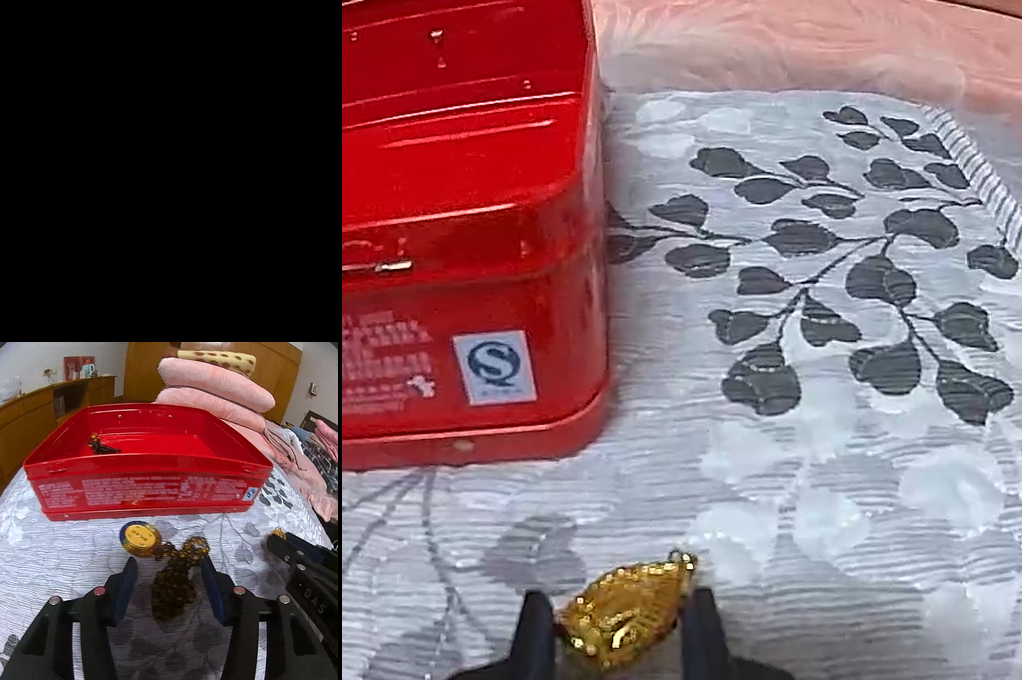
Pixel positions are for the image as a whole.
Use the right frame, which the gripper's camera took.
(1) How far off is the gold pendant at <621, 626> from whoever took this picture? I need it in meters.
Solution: 0.124 meters
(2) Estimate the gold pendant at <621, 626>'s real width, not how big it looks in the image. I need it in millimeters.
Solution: 16 millimeters
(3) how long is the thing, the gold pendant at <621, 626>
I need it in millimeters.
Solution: 29 millimeters
